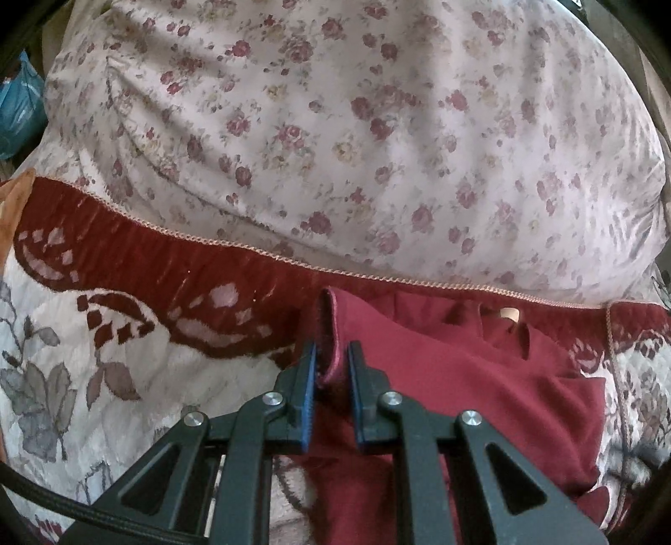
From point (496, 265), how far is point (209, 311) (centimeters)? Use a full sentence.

The direct distance between point (496, 265) and point (209, 311) works out to 33.9 centimeters.

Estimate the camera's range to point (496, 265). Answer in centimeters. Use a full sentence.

The distance between the camera and point (496, 265) comes out to 28.8 centimeters.

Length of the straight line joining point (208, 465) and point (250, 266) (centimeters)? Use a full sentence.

The distance separating point (208, 465) and point (250, 266) is roughly 23.2 centimeters.

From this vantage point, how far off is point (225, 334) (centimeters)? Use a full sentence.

In this image, the depth of point (225, 334) is roughly 21.2 centimeters.

